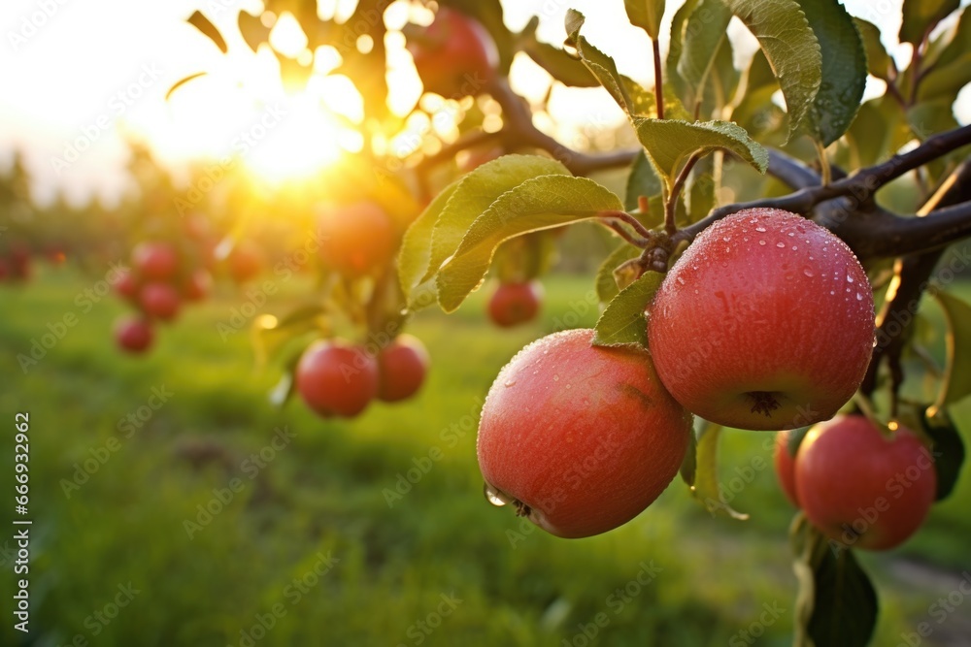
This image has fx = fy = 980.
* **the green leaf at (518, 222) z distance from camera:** 14.2 inches
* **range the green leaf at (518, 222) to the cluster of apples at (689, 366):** 3.3 inches
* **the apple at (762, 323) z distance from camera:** 12.7 inches
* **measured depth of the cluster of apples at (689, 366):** 13.0 inches
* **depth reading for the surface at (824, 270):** 12.8 inches
